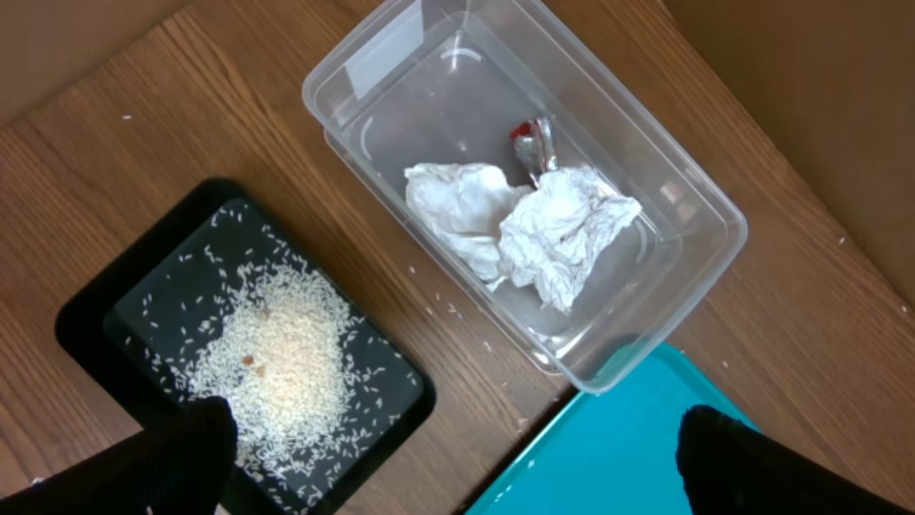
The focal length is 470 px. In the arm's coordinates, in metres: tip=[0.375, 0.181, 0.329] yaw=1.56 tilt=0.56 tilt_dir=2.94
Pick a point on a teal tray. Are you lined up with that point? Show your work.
Teal tray: pixel (595, 467)
Spot straight below the gripper: (413, 327)
Gap right in the image: about 0.169 m
Gap up in the image: about -0.127 m
Image right, in the arm's axes = (cos(yaw), sin(yaw)) = (cos(1.56), sin(1.56)) = (0.011, 1.000)
Image up, in the arm's axes = (-sin(yaw), cos(yaw)) = (-1.000, 0.011)
Move = gap right * image right + gap up * image up = 0.169 * (0.011, 1.000) + (-0.127) * (-1.000, 0.011) = (0.129, 0.168) m
Goal = tip + move = (0.375, 0.181) + (0.129, 0.168) = (0.504, 0.349) m
Distance to move = sqrt(0.129^2 + 0.168^2) = 0.212 m
Lined up (within 0.02 m)? 0.212 >= 0.02, so no
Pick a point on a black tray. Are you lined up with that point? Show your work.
Black tray: pixel (147, 299)
Spot straight below the gripper: (413, 327)
Gap right in the image: about -0.233 m
Gap up in the image: about 0.021 m
Image right, in the arm's axes = (cos(yaw), sin(yaw)) = (cos(1.56), sin(1.56)) = (0.011, 1.000)
Image up, in the arm's axes = (-sin(yaw), cos(yaw)) = (-1.000, 0.011)
Move = gap right * image right + gap up * image up = -0.233 * (0.011, 1.000) + 0.021 * (-1.000, 0.011) = (-0.024, -0.233) m
Goal = tip + move = (0.375, 0.181) + (-0.024, -0.233) = (0.351, -0.052) m
Distance to move = sqrt((-0.024)^2 + (-0.233)^2) = 0.234 m
Lined up (within 0.02 m)? 0.234 >= 0.02, so no
